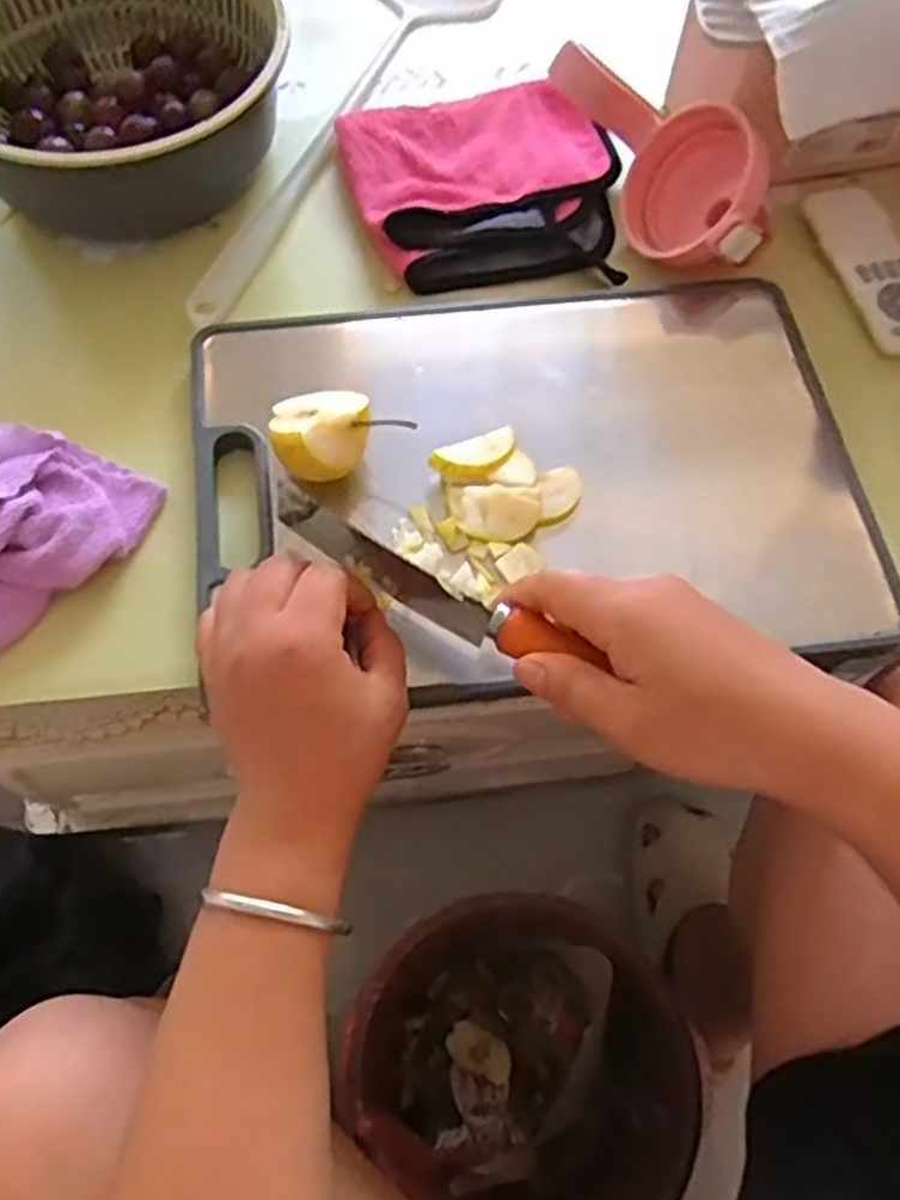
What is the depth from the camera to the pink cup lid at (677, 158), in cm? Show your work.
Edges: (580, 45), (689, 271)
Physical size parallel to the image plane: about 15.3 cm
Apparent size = sqrt((689 - 580)^2 + (271 - 45)^2) = 251 px
Focal length: about 850 px
Distance = focal length * physical size / apparent size = 850 * 15.3 / 251 = 51.8 cm
